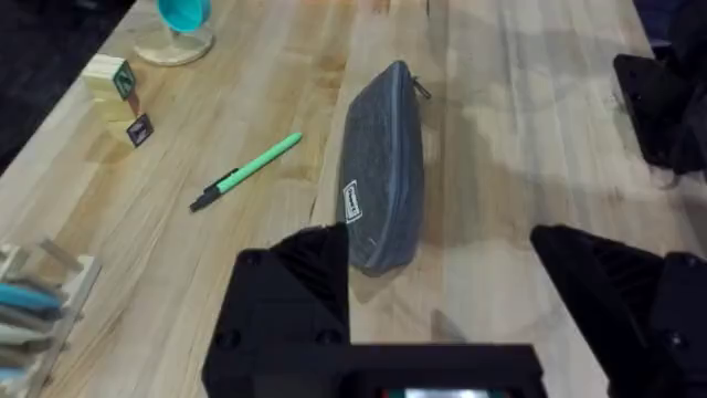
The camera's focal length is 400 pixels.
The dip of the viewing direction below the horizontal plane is 57 deg.
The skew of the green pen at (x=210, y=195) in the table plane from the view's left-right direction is 45 deg.
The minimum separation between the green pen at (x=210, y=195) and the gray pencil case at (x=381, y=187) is 5.1 cm.
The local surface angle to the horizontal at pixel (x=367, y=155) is 58 deg.
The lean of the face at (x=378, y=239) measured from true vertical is 31 deg.
